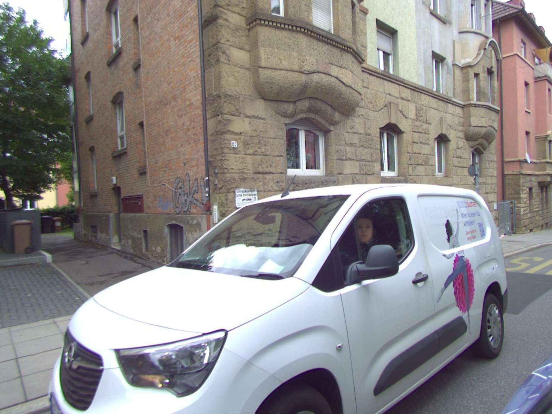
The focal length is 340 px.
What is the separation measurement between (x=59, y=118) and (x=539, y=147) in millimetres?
31552

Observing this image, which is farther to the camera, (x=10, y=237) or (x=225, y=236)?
(x=10, y=237)

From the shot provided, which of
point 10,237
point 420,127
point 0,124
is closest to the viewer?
point 10,237

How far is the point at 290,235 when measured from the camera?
4057mm

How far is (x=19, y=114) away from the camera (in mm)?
17740

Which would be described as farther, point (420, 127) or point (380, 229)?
point (420, 127)

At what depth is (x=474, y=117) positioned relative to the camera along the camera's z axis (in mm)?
15402

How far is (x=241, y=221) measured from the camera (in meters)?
3.44

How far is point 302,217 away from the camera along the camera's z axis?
13.2 feet

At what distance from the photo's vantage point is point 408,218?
290 cm

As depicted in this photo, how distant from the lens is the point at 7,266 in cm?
827

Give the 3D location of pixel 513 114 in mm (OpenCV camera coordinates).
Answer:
(15210, -5703, 22259)

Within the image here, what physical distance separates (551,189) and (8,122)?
3575 cm

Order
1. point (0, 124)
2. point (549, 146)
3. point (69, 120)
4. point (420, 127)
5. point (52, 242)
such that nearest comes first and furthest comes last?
1. point (420, 127)
2. point (0, 124)
3. point (52, 242)
4. point (69, 120)
5. point (549, 146)

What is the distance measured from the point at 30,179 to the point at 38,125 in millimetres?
2596

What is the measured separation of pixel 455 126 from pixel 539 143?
1530 centimetres

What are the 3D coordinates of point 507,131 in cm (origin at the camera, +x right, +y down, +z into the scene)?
(1499, -468, 2249)

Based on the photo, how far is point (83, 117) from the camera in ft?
50.0

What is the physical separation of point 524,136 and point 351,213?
25.9 metres

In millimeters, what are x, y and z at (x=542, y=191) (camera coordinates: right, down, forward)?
(19322, -1057, 25298)

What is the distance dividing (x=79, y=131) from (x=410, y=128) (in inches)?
567

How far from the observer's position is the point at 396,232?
3070 mm

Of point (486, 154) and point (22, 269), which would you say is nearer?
point (22, 269)
